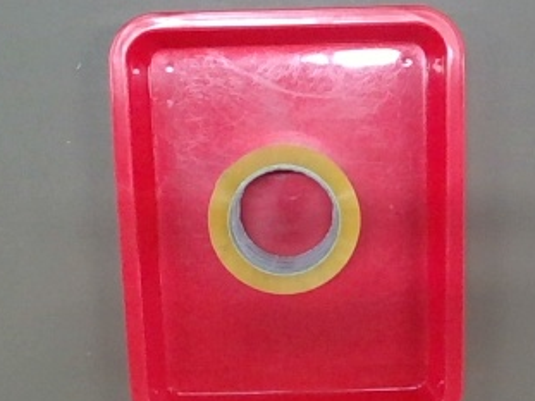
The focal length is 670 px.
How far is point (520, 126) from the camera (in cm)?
52.8
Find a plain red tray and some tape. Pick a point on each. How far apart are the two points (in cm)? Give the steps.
Plain red tray: at (358, 86), depth ≈ 52.2 cm
Tape: at (274, 274), depth ≈ 49.2 cm
Gap in the image plane ≈ 15.7 cm
Depth gap = 52.2 - 49.2 = 3.0 cm
Distance = √(gap in the image plane² + depth gap²) = √(15.7² + 3.0²) = 16.0 cm
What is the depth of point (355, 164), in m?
0.53
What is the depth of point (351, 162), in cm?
53.1
